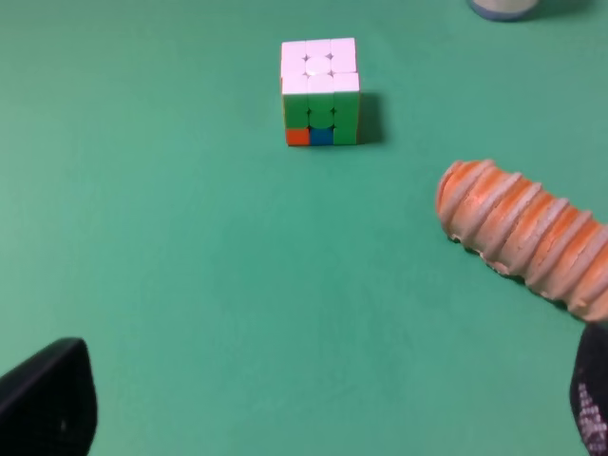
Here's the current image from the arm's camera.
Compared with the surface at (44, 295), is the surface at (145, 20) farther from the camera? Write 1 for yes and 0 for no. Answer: 1
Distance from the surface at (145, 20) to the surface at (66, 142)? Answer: About 14.9 cm.
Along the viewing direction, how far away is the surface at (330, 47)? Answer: About 42.8 cm.
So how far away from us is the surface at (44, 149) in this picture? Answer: About 45.6 cm.
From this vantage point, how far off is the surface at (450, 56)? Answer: About 49.0 cm.
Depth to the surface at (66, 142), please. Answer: About 45.8 cm.
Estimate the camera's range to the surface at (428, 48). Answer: About 49.6 cm.
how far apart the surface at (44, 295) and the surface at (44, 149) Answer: About 13.0 cm.
